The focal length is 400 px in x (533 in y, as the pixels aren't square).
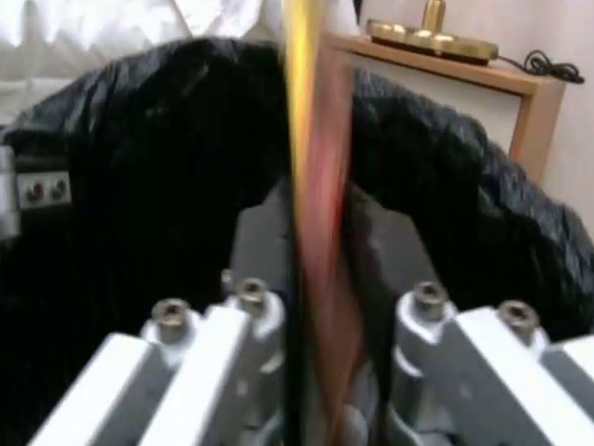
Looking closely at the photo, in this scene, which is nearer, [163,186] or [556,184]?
[163,186]

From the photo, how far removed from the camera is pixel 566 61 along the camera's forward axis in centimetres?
81.8

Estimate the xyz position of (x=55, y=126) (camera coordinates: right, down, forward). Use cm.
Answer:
(-10.6, -3.2, 17.1)

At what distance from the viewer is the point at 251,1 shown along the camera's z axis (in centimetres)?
55.5

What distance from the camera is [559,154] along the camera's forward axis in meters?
0.847

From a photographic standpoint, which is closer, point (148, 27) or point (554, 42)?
point (148, 27)

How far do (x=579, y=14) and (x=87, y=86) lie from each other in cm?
93.6

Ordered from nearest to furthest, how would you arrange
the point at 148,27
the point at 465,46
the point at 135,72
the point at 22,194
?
1. the point at 22,194
2. the point at 135,72
3. the point at 148,27
4. the point at 465,46

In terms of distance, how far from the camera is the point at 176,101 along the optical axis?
207 mm

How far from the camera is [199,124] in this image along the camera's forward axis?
0.710ft

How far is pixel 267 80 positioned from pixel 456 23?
0.865 meters

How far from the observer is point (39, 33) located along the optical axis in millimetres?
434

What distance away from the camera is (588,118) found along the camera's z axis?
80.8 cm

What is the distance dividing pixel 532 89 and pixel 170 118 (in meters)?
0.502

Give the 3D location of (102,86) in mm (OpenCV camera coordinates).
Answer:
(-93, -49, 186)

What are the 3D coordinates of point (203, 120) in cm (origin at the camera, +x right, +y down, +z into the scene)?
(-5.1, -4.2, 21.7)

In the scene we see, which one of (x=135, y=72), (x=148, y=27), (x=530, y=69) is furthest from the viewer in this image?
(x=530, y=69)

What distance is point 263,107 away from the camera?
0.733ft

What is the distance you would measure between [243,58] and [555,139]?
858 millimetres

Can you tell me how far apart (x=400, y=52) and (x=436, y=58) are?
54mm

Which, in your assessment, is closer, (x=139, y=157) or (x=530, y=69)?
(x=139, y=157)

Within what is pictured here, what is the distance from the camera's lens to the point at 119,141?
0.636 ft

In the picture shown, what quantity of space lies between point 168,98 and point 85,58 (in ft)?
1.149
